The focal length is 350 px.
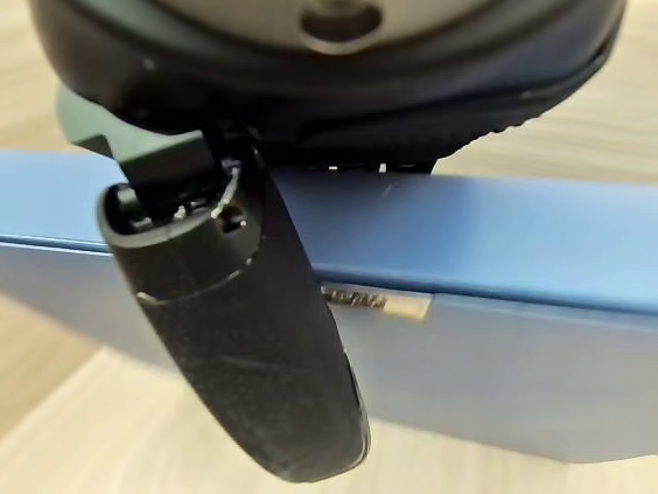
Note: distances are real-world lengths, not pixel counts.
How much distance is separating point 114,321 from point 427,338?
12.6cm

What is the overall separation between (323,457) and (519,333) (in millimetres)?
58

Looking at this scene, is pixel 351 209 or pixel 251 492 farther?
pixel 251 492

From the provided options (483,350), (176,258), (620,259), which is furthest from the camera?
(483,350)

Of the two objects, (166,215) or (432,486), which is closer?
(166,215)

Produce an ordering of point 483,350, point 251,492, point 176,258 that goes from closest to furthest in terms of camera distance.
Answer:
point 176,258, point 483,350, point 251,492

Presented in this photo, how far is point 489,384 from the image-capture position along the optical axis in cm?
12.4

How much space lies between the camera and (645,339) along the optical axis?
7.6 cm

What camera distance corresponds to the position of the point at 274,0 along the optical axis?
42mm

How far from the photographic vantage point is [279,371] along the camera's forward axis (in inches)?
2.68

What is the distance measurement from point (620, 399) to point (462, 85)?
0.391ft

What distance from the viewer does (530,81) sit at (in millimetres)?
57

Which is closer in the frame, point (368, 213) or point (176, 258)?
point (176, 258)

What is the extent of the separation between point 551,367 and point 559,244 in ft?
0.144

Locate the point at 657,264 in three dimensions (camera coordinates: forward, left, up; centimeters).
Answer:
(7.3, -6.8, -0.4)

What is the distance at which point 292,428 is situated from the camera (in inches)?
3.09

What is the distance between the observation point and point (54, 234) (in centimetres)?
9.7

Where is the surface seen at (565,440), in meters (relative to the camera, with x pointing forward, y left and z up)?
(0.188, -0.127, -0.105)

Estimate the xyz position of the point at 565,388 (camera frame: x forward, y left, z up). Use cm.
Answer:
(11.3, -7.6, -4.5)

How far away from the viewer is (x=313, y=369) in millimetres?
71

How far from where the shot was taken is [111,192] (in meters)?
0.061

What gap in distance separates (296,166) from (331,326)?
43 mm

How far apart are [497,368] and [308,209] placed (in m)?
0.078
